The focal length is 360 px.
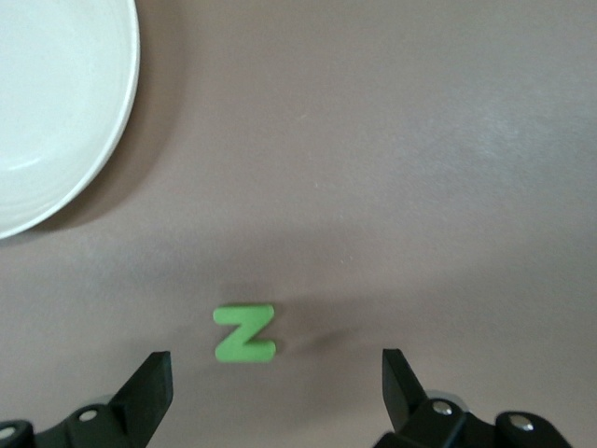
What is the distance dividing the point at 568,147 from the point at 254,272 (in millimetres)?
176

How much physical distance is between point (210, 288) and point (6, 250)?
0.128m

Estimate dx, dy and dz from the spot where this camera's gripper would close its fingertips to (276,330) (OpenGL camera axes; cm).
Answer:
(-0.3, 0.1, -3.7)

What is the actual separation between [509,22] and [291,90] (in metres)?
0.116

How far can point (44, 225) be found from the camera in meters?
0.212

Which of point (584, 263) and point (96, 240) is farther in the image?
point (96, 240)

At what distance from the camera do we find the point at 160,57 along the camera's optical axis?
0.201 m

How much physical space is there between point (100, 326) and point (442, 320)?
0.638ft

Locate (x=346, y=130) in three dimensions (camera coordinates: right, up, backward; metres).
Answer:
(0.024, 0.051, -0.192)

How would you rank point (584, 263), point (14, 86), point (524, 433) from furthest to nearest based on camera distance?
point (14, 86) → point (584, 263) → point (524, 433)

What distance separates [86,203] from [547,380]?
10.67 inches

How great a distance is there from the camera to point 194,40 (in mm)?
199

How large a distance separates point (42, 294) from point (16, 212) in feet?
0.170

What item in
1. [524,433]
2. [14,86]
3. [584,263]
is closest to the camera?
[524,433]

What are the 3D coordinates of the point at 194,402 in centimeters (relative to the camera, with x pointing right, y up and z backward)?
(-6.1, -10.2, -20.7)

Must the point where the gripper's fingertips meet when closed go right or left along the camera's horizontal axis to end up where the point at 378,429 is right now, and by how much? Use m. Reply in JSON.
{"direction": "right", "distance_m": 0.053}

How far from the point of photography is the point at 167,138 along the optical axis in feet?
0.665

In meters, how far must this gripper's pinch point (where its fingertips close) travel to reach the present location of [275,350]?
0.033

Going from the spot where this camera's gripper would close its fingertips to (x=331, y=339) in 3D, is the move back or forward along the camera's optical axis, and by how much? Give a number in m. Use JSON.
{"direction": "forward", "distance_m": 0.033}

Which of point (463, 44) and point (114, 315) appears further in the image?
point (114, 315)

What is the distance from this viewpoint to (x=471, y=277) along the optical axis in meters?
0.188

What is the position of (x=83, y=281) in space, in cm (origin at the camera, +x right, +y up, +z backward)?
(-12.8, -3.3, -21.1)

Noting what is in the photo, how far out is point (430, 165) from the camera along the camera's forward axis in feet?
0.618

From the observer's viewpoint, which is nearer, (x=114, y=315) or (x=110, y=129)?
(x=110, y=129)

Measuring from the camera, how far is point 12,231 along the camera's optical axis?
184mm

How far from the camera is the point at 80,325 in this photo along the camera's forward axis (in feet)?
0.695

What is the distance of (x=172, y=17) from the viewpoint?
0.656 ft
